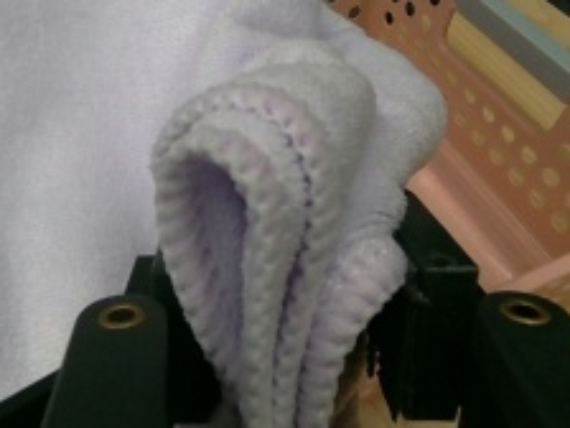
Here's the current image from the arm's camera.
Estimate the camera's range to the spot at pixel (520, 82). 26.6 cm or so.
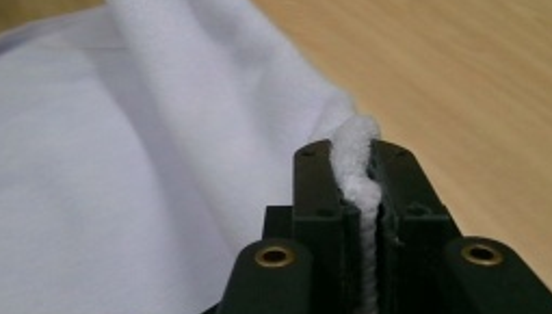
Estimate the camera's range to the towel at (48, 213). 25.9 cm or so.
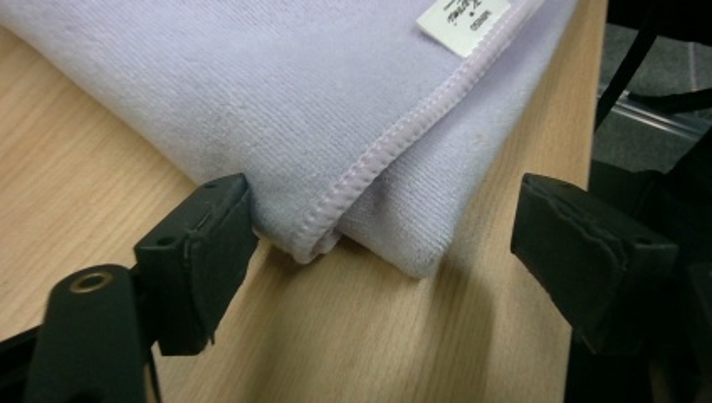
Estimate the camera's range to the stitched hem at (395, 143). 8.5 cm or so.
